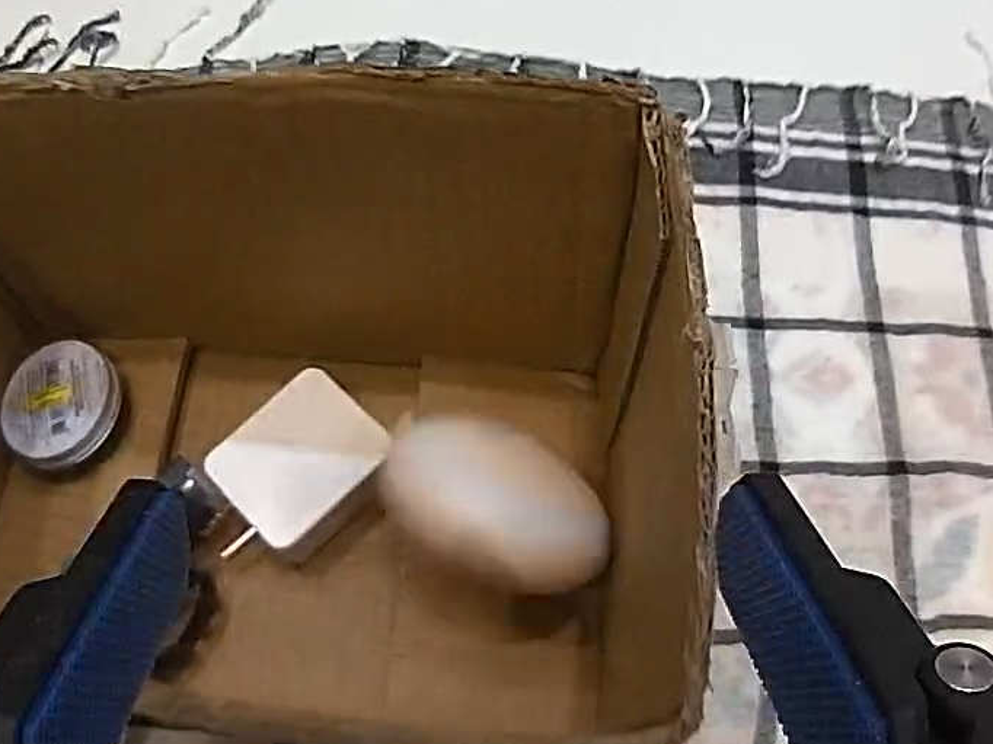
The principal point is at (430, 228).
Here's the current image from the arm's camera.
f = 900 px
Prompt: Please state where the round peach night light is relative to the camera as three numbers (x, y, z) in cm, using axes x right, y up, z backward.
Response: 1.3, -7.4, -25.3

Prompt: Estimate the camera-relative 3D coordinates of the white square charger. Units: cm. Axes: x right, y up, z backward.
Response: -4.9, -6.9, -28.6

